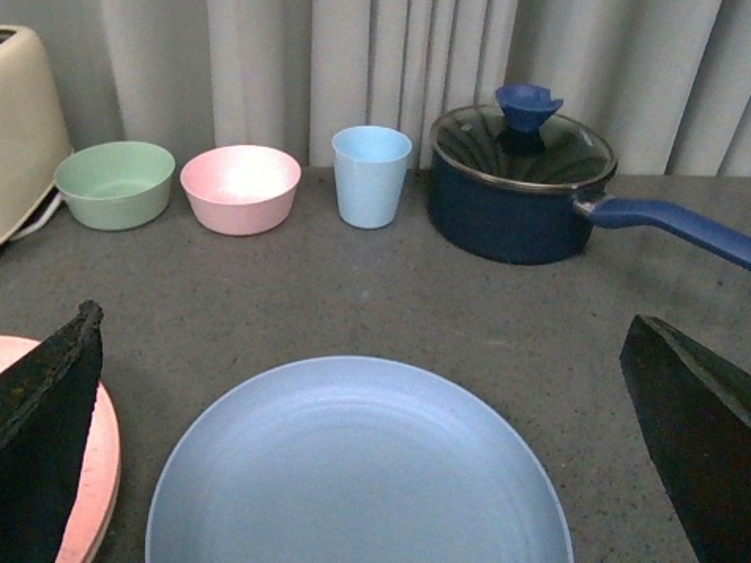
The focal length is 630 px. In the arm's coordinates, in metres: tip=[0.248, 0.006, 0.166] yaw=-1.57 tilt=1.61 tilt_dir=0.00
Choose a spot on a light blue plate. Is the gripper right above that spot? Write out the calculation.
Light blue plate: pixel (357, 467)
Spot straight below the gripper: below the image
Error right in the image ≈ 0.015 m
Error up in the image ≈ 0.181 m
Image right, in the arm's axes = (cos(yaw), sin(yaw)) = (cos(-1.57), sin(-1.57)) = (0.001, -1.000)
Image up, in the arm's axes = (-sin(yaw), cos(yaw)) = (1.000, 0.001)
Move = error right × image right + error up × image up = 0.015 × (0.001, -1.000) + 0.181 × (1.000, 0.001) = (0.181, -0.015) m
New position = tip + move = (0.248, 0.006) + (0.181, -0.015) = (0.429, -0.009) m
Length of the move = √(0.181² + (-0.015)²) = 0.182 m
Lined up (within 0.02 m)? 0.182 ≥ 0.02, so no
